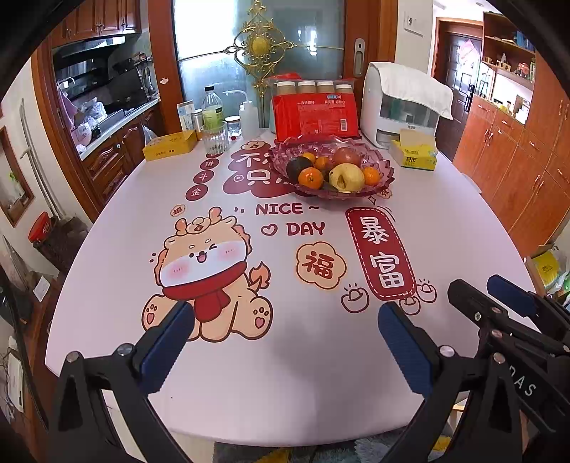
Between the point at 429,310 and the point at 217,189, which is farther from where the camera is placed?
the point at 217,189

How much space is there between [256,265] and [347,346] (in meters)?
0.185

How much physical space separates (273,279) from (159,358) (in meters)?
0.260

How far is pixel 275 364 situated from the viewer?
24.4 cm

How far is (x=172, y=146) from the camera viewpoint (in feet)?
1.983

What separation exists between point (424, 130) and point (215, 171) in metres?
0.663

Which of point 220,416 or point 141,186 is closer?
point 220,416

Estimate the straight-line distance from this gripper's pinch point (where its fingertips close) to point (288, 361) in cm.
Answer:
16.5

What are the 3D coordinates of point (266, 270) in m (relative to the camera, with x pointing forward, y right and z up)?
(0.337, -0.027, -0.045)

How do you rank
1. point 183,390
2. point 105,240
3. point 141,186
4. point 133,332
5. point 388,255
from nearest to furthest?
point 183,390, point 133,332, point 388,255, point 105,240, point 141,186

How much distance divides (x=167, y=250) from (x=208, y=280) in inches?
4.46

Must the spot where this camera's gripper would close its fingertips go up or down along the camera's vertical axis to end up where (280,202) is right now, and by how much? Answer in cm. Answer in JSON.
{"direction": "up", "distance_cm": 11.5}

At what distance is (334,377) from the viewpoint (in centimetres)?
23.1

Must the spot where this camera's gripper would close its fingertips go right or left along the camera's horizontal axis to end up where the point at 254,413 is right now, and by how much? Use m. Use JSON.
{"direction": "left", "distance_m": 0.034}

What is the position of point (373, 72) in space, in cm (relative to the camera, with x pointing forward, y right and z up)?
(48.0, 27.3, 51.6)

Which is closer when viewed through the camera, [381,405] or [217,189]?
[381,405]

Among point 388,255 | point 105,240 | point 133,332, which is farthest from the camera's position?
point 105,240

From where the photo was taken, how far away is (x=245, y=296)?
1.011ft

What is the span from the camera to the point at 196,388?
0.716ft

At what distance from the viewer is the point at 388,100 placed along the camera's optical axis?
1.626 ft

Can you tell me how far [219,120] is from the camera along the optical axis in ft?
2.071

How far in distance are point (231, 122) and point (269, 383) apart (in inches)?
28.89

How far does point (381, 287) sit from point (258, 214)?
260mm

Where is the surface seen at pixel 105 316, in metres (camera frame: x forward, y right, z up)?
(0.270, -0.310, -0.130)

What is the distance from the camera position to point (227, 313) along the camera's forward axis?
290 millimetres

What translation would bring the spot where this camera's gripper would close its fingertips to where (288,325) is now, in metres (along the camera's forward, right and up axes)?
(0.149, 0.006, -0.078)

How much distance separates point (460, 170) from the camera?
1.645 metres
